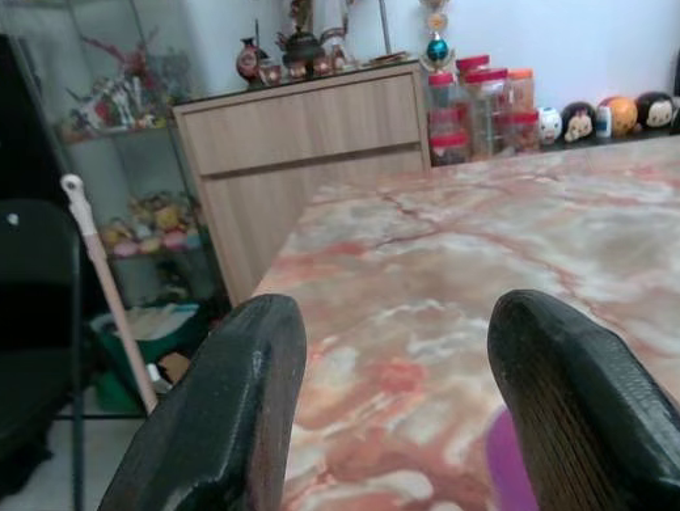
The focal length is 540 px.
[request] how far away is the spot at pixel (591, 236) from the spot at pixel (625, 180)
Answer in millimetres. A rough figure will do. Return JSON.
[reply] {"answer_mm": 218}
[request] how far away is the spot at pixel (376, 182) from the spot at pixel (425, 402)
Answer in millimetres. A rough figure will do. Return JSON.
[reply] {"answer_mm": 610}
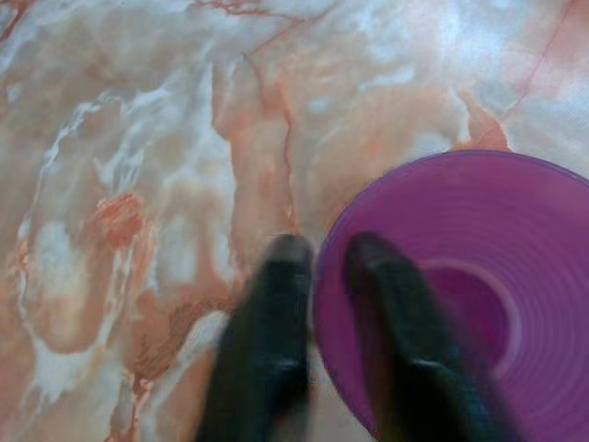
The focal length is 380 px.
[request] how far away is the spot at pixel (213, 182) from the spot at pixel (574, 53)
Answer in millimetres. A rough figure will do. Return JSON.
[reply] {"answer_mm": 194}
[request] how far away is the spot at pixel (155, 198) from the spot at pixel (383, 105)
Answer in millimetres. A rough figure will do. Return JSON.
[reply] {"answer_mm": 145}
